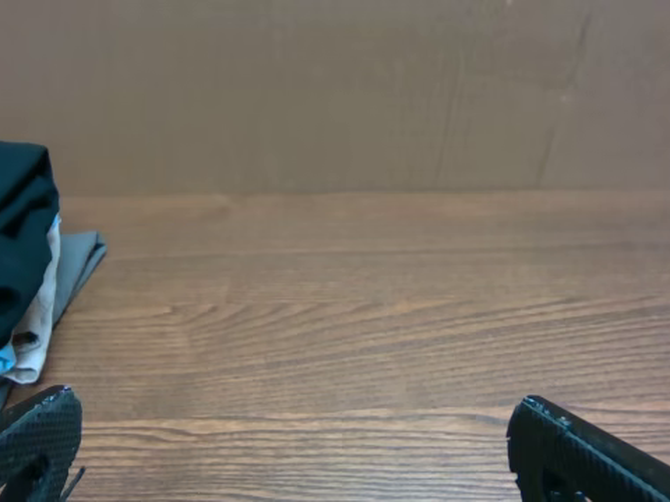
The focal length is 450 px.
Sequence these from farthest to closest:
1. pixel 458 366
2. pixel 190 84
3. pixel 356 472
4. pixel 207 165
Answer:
pixel 207 165
pixel 190 84
pixel 458 366
pixel 356 472

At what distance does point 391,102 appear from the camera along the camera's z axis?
565 mm

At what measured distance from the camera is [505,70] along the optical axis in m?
0.561

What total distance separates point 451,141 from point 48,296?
0.492m

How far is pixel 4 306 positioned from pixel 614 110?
69.3cm

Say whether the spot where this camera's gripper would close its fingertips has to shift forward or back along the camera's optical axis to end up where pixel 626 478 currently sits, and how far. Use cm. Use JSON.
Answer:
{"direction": "back", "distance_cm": 2.8}

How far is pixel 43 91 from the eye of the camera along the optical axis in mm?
507

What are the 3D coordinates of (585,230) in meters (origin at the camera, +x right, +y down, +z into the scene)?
(0.289, -0.023, 0.546)

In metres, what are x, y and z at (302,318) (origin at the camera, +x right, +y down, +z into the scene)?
(-0.028, 0.057, 0.384)

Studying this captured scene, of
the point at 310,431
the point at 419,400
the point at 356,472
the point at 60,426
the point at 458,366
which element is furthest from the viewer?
the point at 458,366

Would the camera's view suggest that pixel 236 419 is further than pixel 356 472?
Yes

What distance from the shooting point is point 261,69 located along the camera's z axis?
52.5 cm

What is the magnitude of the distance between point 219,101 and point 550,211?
17.02 inches

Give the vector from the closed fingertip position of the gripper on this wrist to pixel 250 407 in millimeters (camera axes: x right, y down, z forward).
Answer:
(-48, 71, 204)

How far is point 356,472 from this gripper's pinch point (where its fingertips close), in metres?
0.195

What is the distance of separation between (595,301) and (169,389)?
1.218 ft

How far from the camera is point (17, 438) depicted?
0.231ft

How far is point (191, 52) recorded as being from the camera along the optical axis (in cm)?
50.5

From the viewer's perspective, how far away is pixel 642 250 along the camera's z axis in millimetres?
511

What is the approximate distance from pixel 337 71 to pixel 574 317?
1.190ft

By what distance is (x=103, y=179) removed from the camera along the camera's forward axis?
1.881 feet

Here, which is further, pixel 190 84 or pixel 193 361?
pixel 190 84

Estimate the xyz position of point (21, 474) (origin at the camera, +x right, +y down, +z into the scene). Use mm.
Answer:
(-56, 40, 75)

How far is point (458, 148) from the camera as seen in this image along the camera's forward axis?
608mm

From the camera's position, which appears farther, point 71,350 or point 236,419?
point 71,350

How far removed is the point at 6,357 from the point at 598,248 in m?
0.552

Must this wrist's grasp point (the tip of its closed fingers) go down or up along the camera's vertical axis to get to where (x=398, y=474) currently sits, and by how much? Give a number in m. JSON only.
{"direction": "down", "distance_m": 0.096}
